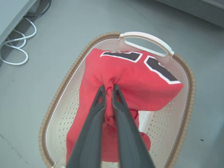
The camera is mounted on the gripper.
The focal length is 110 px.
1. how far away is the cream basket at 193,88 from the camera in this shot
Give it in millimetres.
Roughly 200 millimetres
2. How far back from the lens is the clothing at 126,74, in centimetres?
Roughly 10.2 centimetres
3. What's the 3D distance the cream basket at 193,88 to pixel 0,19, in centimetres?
Roughly 57.7 centimetres
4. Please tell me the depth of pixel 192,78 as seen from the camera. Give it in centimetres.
Roughly 20.3 centimetres
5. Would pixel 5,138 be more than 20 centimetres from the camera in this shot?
Yes
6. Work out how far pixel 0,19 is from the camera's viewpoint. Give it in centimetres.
Roughly 34.9 centimetres
